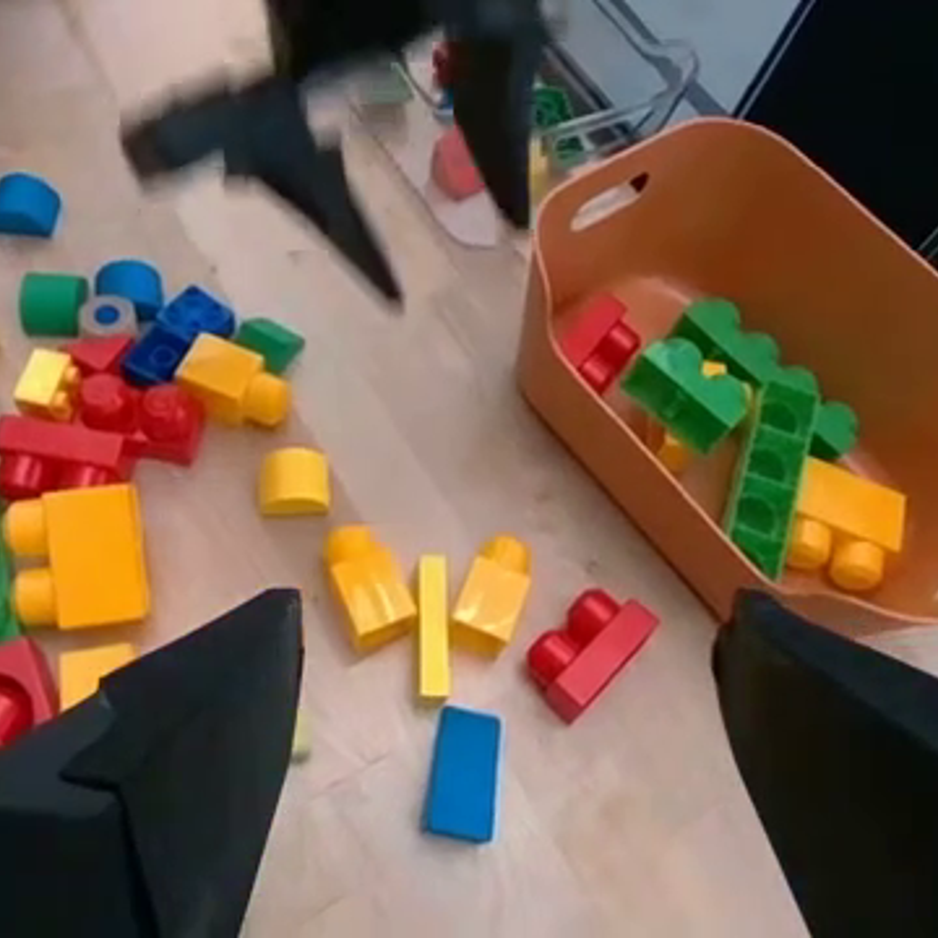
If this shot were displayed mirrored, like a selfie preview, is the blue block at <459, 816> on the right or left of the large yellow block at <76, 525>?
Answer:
Left.
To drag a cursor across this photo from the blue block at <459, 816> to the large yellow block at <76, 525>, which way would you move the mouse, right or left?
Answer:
Left.
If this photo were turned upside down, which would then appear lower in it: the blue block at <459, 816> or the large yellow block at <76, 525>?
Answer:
The large yellow block.
